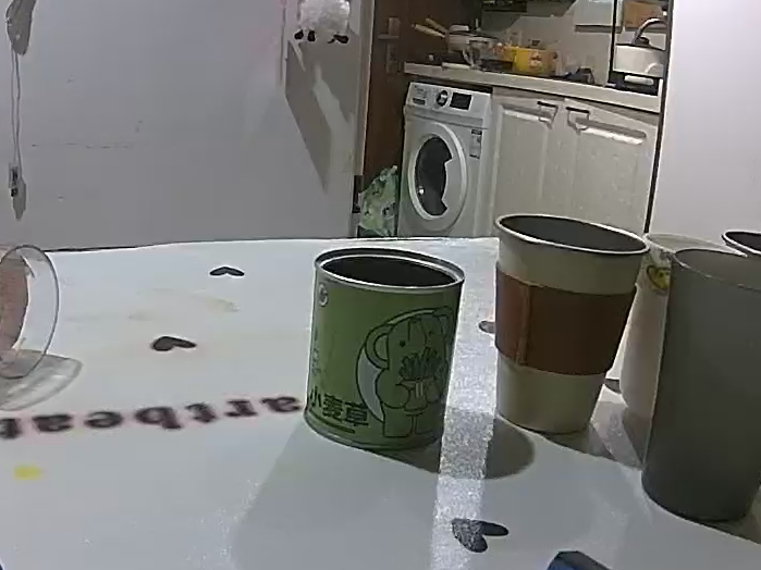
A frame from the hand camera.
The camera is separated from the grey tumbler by 29.4 centimetres.
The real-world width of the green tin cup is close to 6.8 centimetres.
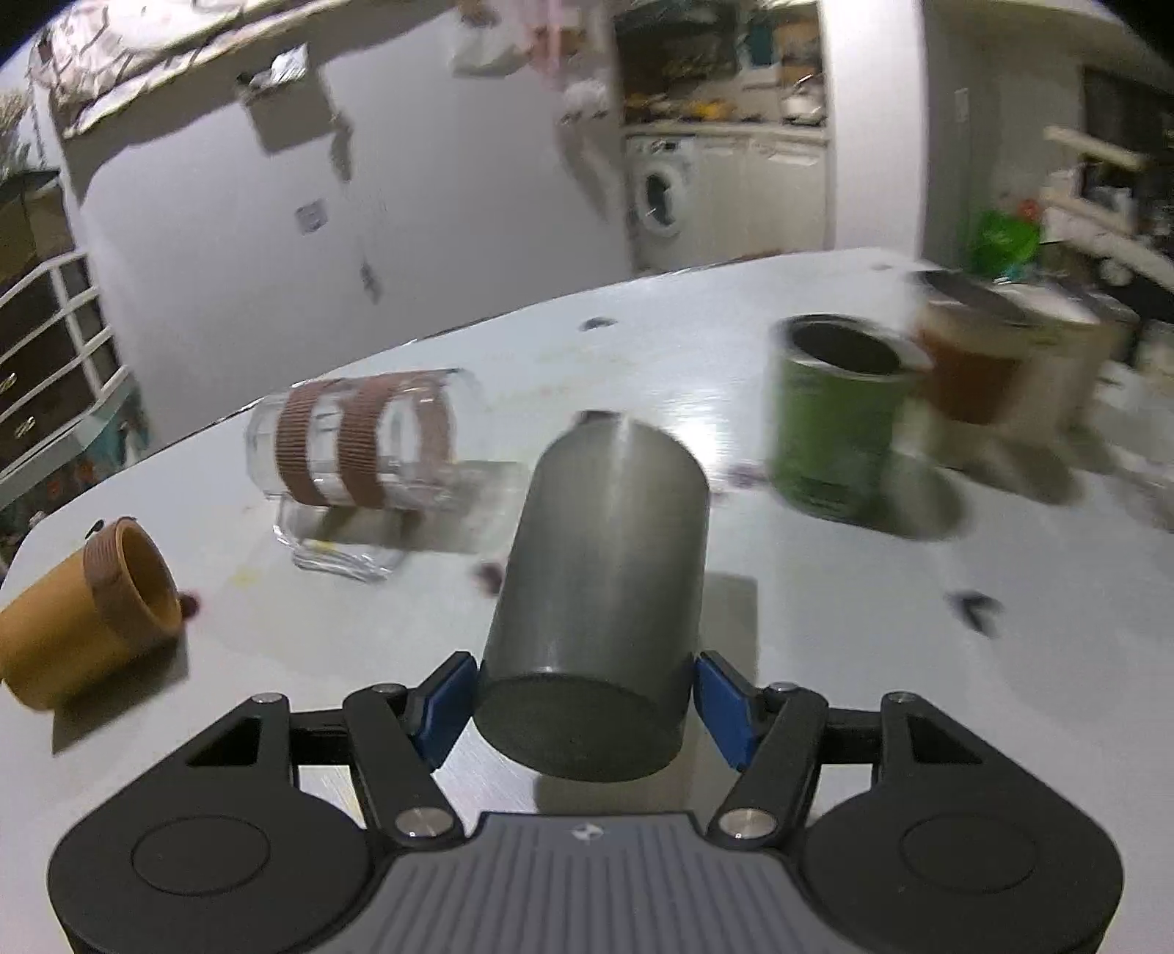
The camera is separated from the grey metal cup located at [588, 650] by 12.0 centimetres.
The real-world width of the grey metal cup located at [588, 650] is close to 5.1 centimetres.
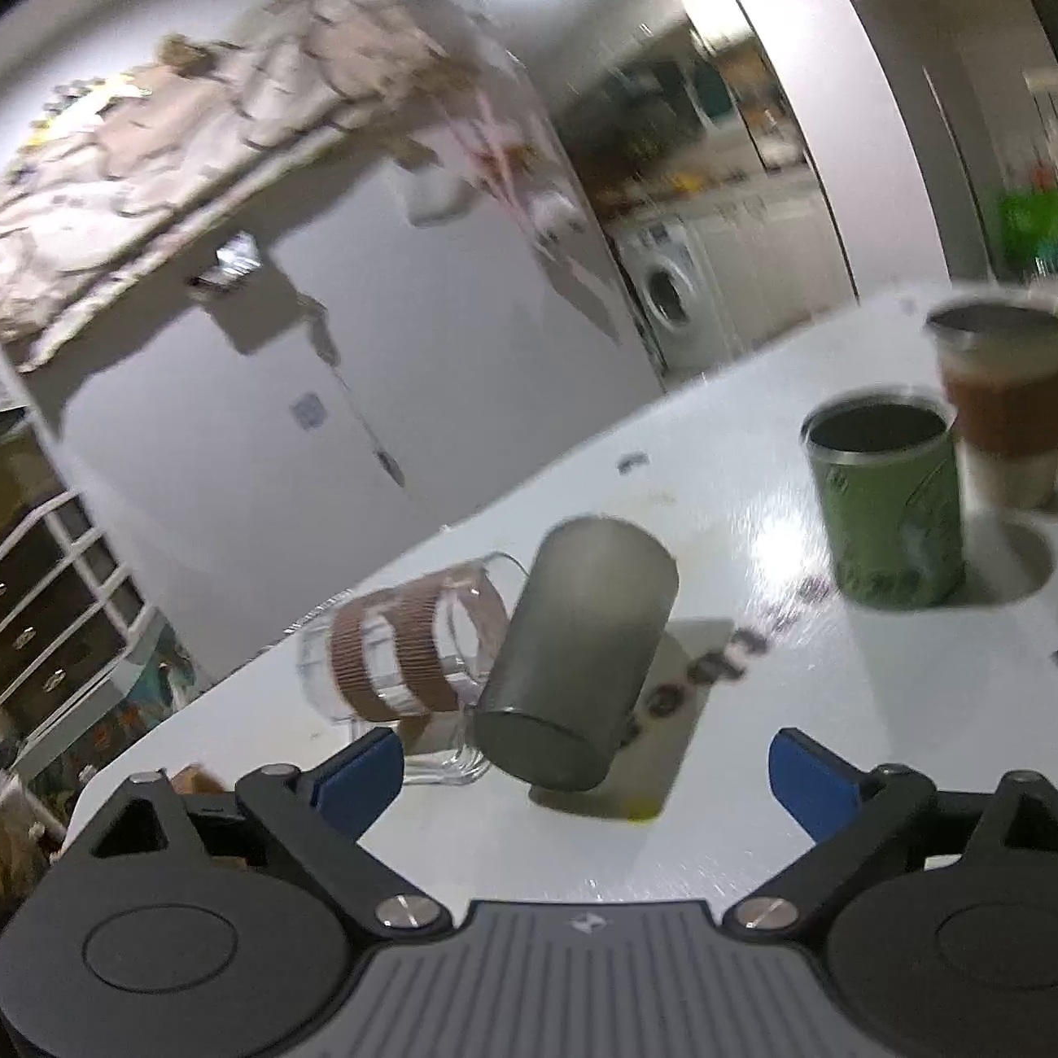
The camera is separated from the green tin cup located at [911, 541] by 23.2 centimetres.
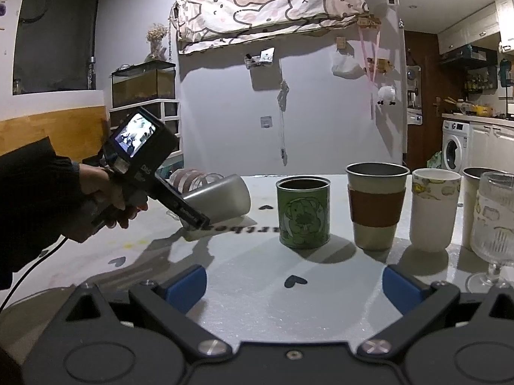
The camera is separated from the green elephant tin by 34.4 centimetres.
